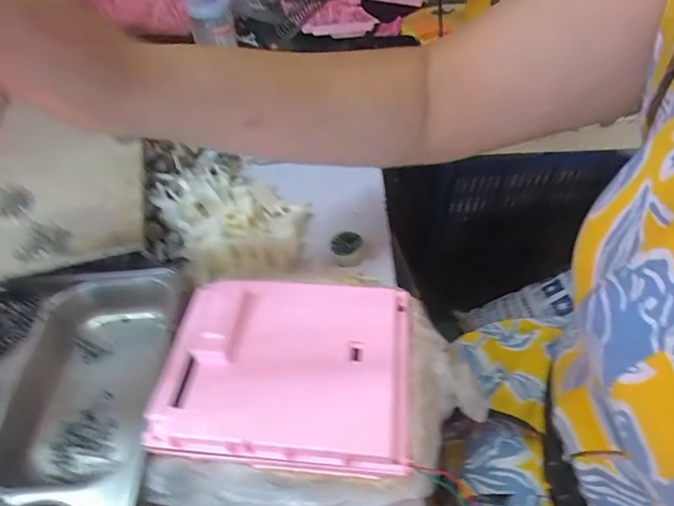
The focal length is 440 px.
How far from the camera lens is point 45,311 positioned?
1.147 feet

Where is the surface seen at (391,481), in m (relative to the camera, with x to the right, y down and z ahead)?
(0.032, 0.133, 0.256)

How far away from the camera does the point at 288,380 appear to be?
280 mm

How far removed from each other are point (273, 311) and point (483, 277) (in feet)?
3.12

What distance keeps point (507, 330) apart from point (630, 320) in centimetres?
23.9

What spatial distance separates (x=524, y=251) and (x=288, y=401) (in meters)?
1.01

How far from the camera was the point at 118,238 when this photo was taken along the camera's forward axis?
355 millimetres

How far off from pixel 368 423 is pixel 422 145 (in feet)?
0.68

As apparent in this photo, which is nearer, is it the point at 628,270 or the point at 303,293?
the point at 628,270

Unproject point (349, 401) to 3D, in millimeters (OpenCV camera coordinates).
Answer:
(8, 94, 278)

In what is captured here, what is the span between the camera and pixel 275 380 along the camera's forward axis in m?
0.28

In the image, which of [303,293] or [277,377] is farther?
[303,293]

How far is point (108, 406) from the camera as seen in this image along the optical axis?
0.33 m

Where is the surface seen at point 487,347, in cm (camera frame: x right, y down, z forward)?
(14.1, 8.8, 41.2)

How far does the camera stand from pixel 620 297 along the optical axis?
0.21 m

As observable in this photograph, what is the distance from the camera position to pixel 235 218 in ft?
1.40

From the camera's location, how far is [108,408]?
12.98 inches

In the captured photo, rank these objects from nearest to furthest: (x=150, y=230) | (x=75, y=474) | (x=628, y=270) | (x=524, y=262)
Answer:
1. (x=628, y=270)
2. (x=75, y=474)
3. (x=150, y=230)
4. (x=524, y=262)

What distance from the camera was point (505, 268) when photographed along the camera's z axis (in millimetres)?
1154

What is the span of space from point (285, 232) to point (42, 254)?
202 mm

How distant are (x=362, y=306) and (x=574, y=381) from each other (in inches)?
5.91

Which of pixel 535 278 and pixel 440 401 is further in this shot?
pixel 535 278

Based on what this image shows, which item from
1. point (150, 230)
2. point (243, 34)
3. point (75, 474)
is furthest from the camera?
point (243, 34)
